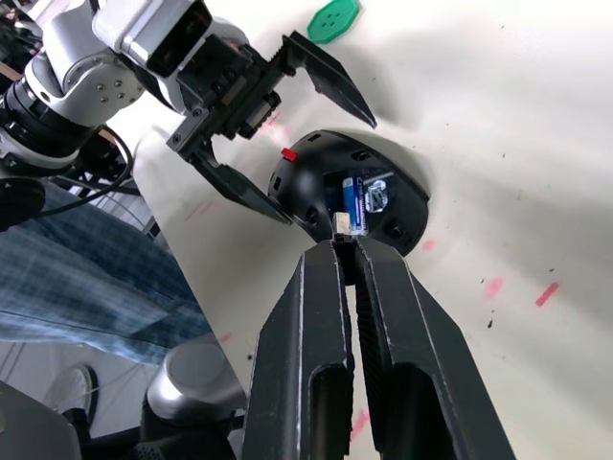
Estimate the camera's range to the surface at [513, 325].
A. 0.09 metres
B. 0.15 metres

B. 0.15 metres

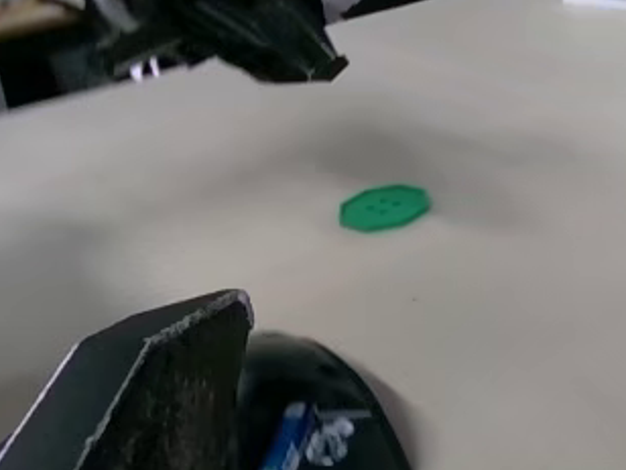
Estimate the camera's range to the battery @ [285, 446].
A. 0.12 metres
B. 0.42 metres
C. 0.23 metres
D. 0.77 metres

C. 0.23 metres

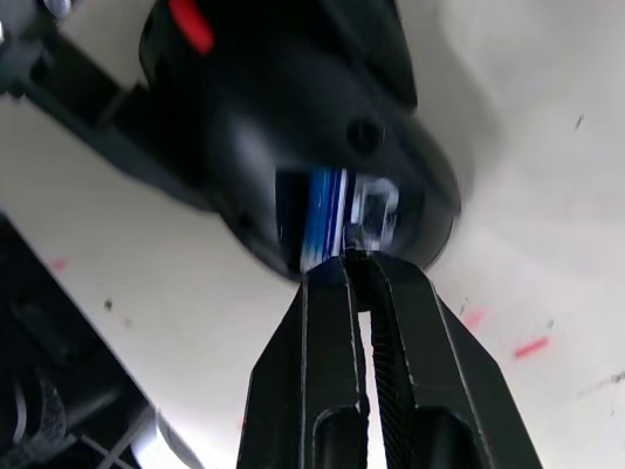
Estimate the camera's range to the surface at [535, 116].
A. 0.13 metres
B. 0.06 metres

A. 0.13 metres

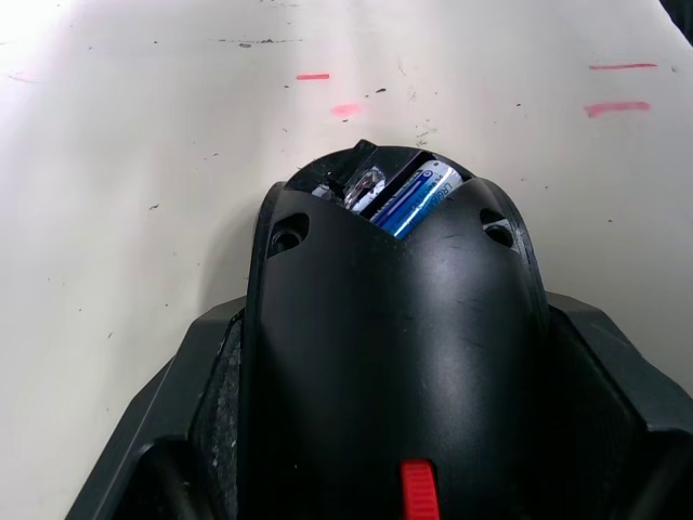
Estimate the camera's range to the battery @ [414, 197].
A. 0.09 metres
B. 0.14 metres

A. 0.09 metres

